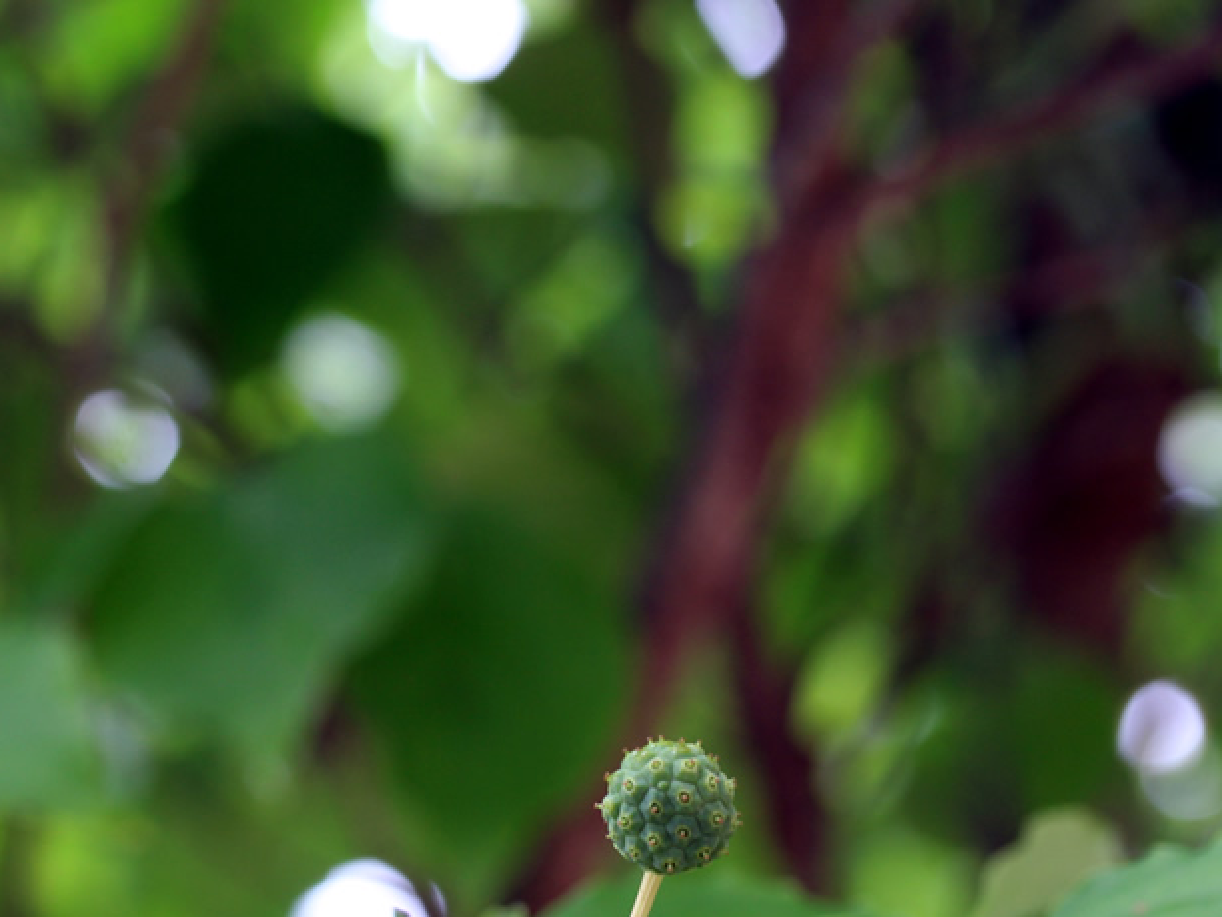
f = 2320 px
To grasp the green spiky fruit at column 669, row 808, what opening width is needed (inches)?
Something like 0.6 in.

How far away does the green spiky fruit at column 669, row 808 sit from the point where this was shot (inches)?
9.8 in, roughly.

